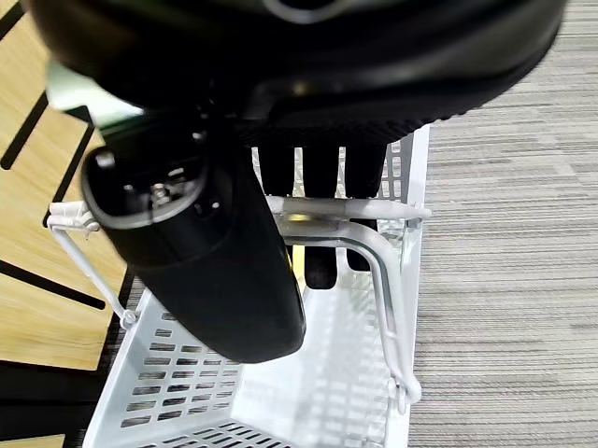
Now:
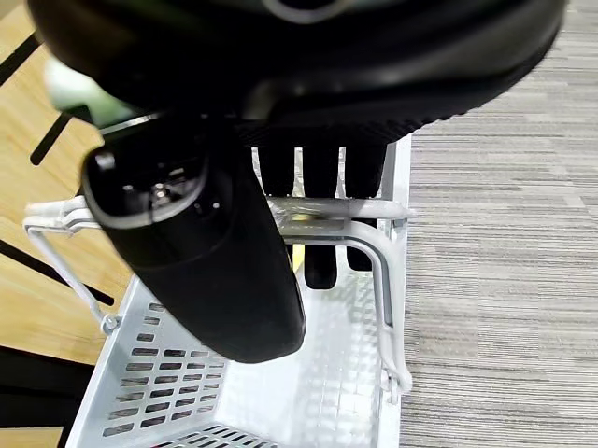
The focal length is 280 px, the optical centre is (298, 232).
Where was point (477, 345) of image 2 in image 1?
[475, 320]
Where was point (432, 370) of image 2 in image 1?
[431, 348]
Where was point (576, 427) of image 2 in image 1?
[575, 393]
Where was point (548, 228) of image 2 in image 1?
[539, 198]
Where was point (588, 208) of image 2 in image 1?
[578, 176]
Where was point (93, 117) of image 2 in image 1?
on the gripper
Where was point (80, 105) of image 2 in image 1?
on the gripper
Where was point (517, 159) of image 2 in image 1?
[505, 131]
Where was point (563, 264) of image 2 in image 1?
[556, 233]
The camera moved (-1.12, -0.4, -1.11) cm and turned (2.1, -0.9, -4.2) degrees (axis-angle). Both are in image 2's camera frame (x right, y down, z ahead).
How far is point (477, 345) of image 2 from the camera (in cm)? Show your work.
In image 1: (475, 320)
Lens distortion: small
With the camera's turn undone = (475, 320) rotated by (-2.1, 0.9, 4.2) degrees = (476, 346)
Disparity in x = 476 - 477 = -1 px, too small to triangulate
Estimated depth: about 55.7 cm
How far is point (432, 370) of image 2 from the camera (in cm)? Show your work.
In image 1: (431, 348)
Lens distortion: small
With the camera's turn undone = (431, 348) rotated by (-2.1, 0.9, 4.2) degrees = (429, 371)
Disparity in x = 429 - 432 = -3 px, too small to triangulate
Estimated depth: about 54.2 cm
